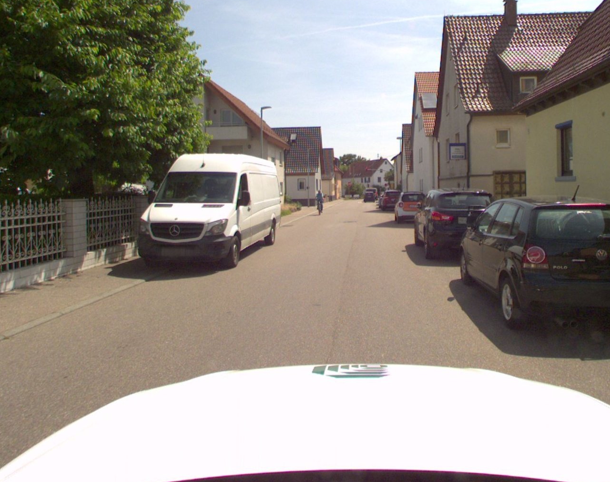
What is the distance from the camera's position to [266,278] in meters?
8.71

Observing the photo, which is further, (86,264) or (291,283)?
(86,264)

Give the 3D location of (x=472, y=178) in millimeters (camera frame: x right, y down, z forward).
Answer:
(7888, -2893, 20745)

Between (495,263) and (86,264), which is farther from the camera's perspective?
(86,264)

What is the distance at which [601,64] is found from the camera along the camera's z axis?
819cm

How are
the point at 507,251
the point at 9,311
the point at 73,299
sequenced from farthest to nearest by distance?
the point at 73,299, the point at 9,311, the point at 507,251

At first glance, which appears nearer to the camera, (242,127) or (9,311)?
(9,311)

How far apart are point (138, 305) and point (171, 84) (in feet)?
20.8

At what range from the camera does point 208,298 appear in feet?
23.8

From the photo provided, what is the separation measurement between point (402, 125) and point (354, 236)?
136 feet

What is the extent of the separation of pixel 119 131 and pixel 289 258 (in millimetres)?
4607

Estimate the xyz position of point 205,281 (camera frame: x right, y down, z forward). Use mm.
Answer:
(-1770, 686, 8736)

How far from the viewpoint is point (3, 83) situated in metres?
8.02

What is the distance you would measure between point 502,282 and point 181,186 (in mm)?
8512

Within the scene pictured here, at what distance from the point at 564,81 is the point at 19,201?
11.6 m

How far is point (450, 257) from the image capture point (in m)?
10.5

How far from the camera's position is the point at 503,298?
17.5 feet

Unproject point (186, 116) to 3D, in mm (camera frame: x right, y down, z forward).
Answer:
(-3139, -3337, 12432)

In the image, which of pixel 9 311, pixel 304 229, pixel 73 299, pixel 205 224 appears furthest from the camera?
pixel 304 229

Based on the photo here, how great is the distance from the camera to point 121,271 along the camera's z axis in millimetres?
10050

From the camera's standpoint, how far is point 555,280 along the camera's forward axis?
4.51m

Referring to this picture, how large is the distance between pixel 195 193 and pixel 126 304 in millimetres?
4916

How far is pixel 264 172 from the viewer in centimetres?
1360
